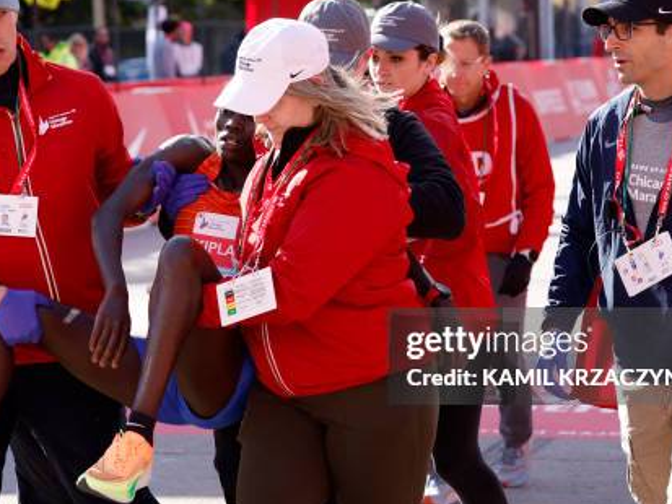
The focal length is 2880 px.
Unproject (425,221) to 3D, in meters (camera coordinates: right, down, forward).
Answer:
(0.25, -0.08, 7.91)

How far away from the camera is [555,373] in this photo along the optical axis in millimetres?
8105

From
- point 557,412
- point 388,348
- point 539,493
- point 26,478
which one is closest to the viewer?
point 388,348

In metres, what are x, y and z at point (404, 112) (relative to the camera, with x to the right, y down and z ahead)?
(0.19, -0.39, 8.17)

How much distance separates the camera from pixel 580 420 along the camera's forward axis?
14.3 metres

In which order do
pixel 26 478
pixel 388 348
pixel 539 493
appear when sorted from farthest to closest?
1. pixel 539 493
2. pixel 26 478
3. pixel 388 348

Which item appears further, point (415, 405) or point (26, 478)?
point (26, 478)

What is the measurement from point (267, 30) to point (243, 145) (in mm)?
1204

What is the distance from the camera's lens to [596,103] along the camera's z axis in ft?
160

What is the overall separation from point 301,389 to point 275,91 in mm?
717

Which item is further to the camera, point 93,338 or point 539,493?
point 539,493

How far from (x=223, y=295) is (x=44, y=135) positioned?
141 centimetres

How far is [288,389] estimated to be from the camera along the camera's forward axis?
689cm

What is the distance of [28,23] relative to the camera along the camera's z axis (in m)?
72.1

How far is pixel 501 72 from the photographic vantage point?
43.2 meters

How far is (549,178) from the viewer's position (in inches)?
465

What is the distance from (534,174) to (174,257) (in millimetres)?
5084

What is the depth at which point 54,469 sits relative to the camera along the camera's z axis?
27.2 ft

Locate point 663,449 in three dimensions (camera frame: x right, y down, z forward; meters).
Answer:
(0.87, 0.53, 7.71)

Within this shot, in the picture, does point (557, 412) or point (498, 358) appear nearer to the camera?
point (498, 358)

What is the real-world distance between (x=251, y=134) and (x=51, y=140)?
0.58m

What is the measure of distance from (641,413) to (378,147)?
124 cm

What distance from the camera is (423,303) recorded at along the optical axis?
26.0ft
